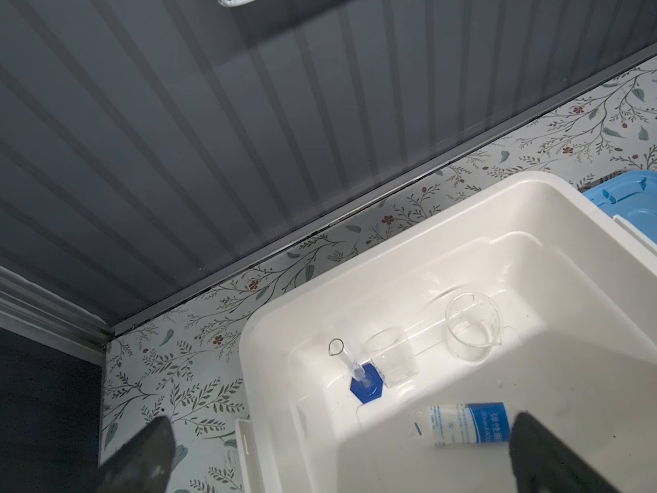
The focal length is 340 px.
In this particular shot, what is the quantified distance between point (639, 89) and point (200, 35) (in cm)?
68.0

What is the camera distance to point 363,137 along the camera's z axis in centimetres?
53.2

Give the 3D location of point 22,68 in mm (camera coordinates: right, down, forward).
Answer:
(-293, -160, 333)

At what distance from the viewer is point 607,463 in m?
0.318

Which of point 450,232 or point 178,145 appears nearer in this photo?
point 450,232

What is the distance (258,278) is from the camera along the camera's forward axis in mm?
555

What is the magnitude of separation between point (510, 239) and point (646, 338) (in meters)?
0.137

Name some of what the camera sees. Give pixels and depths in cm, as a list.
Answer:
- white blue-labelled bottle (468, 424): 34.5 cm
- white bin (481, 251): 36.6 cm

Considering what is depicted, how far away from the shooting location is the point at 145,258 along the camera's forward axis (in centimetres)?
54.4

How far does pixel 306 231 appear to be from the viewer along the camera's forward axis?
0.595m

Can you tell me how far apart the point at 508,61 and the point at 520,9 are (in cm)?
7.0

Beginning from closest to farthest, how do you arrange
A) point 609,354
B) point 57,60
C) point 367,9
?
point 609,354 → point 57,60 → point 367,9

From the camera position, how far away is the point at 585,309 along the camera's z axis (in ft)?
1.037

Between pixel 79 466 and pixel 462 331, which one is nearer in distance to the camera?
pixel 462 331

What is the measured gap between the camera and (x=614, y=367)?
1.007 ft

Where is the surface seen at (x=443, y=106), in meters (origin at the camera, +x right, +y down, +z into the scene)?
(0.189, -0.213, 0.544)

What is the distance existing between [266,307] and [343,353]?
0.085 meters

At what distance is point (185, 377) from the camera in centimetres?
49.9
